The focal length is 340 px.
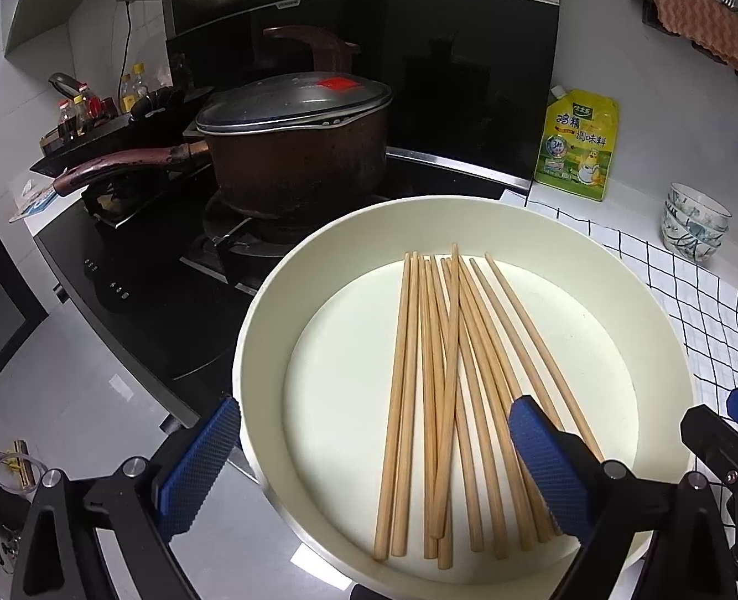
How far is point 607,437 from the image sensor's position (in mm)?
177

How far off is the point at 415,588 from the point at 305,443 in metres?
0.109

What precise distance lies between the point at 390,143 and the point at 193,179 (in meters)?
0.360

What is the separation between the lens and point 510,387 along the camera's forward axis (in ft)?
0.683

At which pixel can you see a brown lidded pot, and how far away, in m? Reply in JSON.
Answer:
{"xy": [293, 141], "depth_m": 0.239}

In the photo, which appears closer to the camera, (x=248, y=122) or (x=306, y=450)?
(x=306, y=450)

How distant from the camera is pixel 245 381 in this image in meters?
0.161

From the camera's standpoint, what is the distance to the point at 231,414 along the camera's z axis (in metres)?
0.098

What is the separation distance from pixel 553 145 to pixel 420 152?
224 mm

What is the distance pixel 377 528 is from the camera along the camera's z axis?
0.488 ft

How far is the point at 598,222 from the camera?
40.8 cm

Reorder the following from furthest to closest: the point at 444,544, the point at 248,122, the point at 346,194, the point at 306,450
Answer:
the point at 346,194, the point at 248,122, the point at 306,450, the point at 444,544

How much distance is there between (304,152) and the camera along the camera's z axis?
0.248m

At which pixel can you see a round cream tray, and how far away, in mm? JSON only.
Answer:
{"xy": [265, 319], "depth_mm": 200}

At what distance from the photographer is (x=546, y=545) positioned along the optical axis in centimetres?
13.4

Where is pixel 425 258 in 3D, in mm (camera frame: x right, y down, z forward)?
(50, -37, 300)

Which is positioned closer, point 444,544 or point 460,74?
point 444,544

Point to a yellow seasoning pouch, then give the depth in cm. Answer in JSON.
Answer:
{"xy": [578, 147], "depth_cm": 42.4}

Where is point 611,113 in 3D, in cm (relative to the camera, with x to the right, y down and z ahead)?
(37.9, -29.5, 37.2)

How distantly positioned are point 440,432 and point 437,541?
6.5 centimetres
